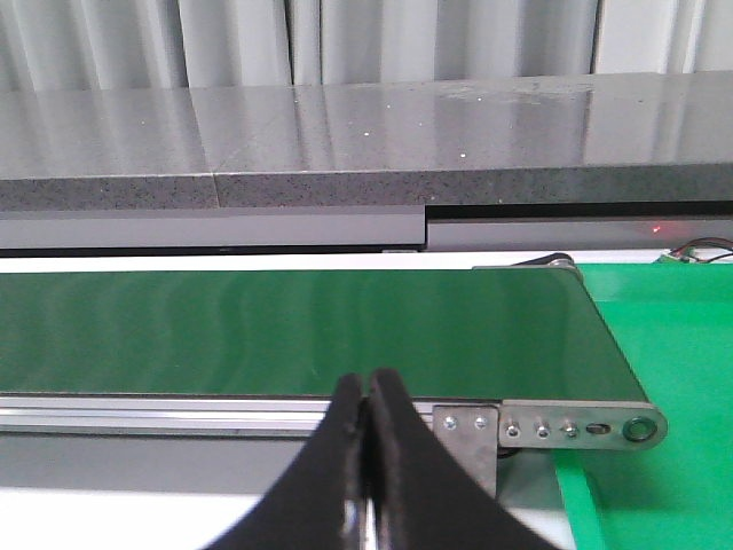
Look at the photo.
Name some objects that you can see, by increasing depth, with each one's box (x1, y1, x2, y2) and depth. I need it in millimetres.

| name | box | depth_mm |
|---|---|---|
| green conveyor belt | [0, 268, 645, 400] | 344 |
| green mat | [555, 265, 733, 550] | 464 |

